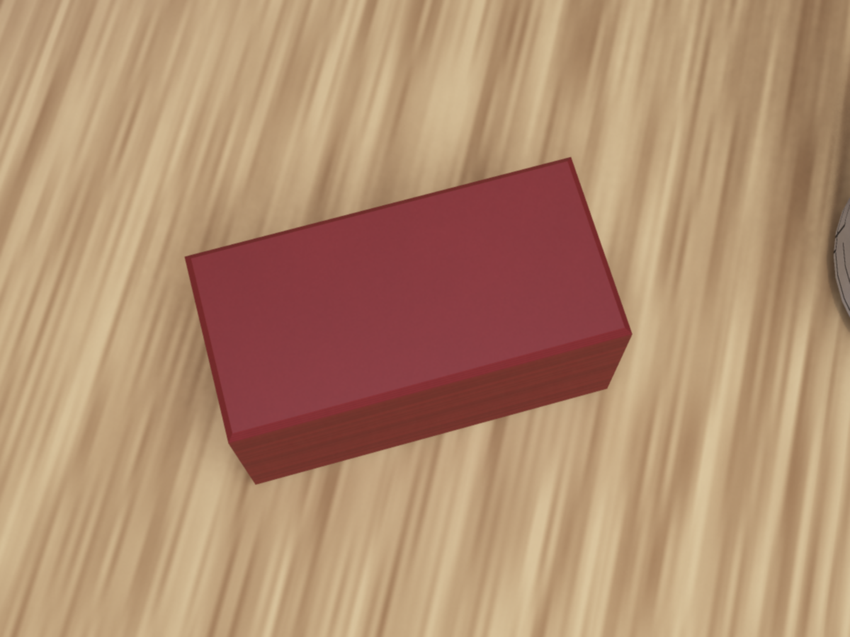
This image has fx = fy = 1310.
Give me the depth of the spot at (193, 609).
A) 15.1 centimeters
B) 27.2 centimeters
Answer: B) 27.2 centimeters
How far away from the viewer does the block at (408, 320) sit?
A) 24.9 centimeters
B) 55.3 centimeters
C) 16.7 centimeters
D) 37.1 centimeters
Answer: A) 24.9 centimeters
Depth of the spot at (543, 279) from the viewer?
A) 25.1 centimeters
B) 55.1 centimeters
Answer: A) 25.1 centimeters
